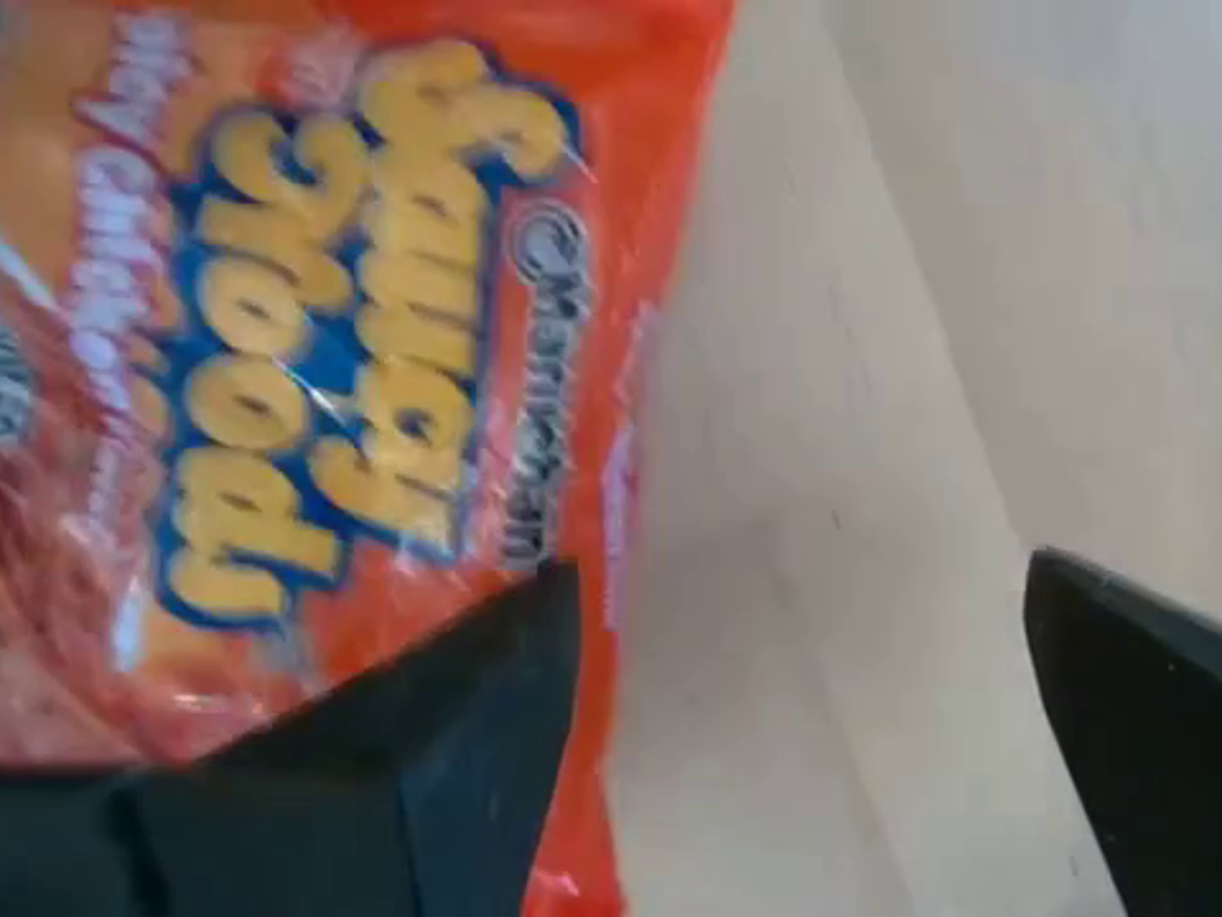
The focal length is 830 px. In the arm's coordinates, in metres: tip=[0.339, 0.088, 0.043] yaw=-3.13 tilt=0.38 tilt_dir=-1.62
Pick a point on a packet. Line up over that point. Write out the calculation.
Packet: pixel (276, 424)
Spot straight below the gripper: (768, 554)
Error right in the picture ≈ -0.071 m
Error up in the picture ≈ 0.023 m
Picture right, in the arm's axes = (cos(yaw), sin(yaw)) = (cos(-3.13), sin(-3.13)) = (-1.000, -0.012)
Picture up, in the arm's axes = (-sin(yaw), cos(yaw)) = (0.012, -1.000)
Move = error right × picture right + error up × picture up = -0.071 × (-1.000, -0.012) + 0.023 × (0.012, -1.000) = (0.071, -0.022) m
Target = tip + move = (0.339, 0.088) + (0.071, -0.022) = (0.410, 0.066) m
Length of the move = √(0.071² + (-0.022)²) = 0.074 m
Lined up already (within 0.02 m)? 0.074 ≥ 0.02, so no
